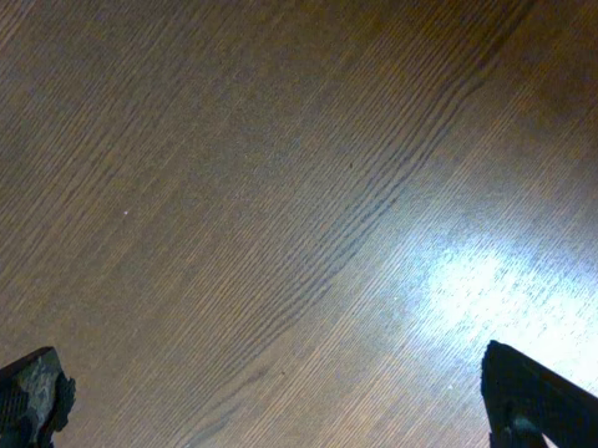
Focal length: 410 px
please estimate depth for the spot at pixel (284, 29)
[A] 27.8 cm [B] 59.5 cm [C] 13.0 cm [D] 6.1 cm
A
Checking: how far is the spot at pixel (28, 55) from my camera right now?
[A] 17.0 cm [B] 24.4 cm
B
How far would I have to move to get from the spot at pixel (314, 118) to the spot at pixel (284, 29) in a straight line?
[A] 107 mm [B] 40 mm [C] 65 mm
C
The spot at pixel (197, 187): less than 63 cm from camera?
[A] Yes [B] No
A
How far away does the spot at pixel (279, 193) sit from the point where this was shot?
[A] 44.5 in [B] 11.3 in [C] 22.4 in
B
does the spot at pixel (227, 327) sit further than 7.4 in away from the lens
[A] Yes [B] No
A
